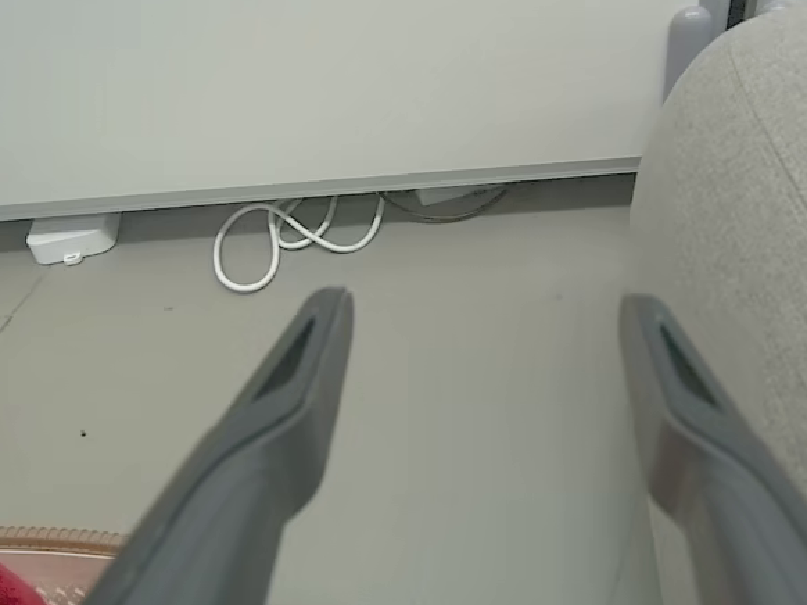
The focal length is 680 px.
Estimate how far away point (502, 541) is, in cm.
51.0
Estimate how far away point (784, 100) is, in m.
0.298
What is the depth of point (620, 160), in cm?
73.9
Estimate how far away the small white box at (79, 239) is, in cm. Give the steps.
Actual size ≈ 10.1 cm
Edges: (26, 244), (116, 236)
Apparent size = sqrt((116 - 26)^2 + (244 - 236)^2) = 90 px
Distance from the camera = focal length * actual size / apparent size = 680 * 10.1 / 90 = 76.3 cm
